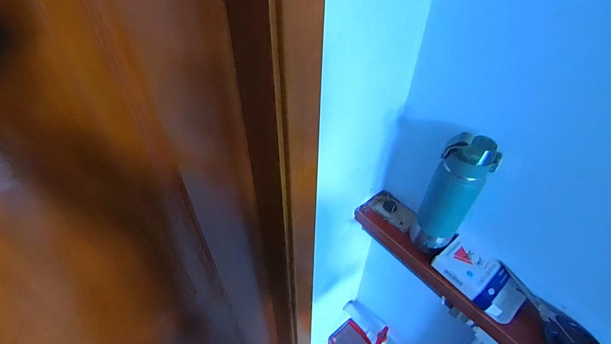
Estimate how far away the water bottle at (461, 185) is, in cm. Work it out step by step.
Endpoints: (487, 136), (416, 246)
Actual size ~ 23.7 cm
Size in pixels = sqrt((487 - 416)**2 + (246 - 136)**2) = 131 px
Focal length ~ 290 px
Distance from the camera = focal length * actual size / size in pixels = 290 * 23.7 / 131 = 52.5 cm
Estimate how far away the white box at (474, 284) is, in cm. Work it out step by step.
Endpoints: (445, 247), (518, 310)
Actual size ~ 18.3 cm
Size in pixels = sqrt((518 - 445)**2 + (310 - 247)**2) = 96 px
Distance from the camera = focal length * actual size / size in pixels = 290 * 18.3 / 96 = 55.3 cm
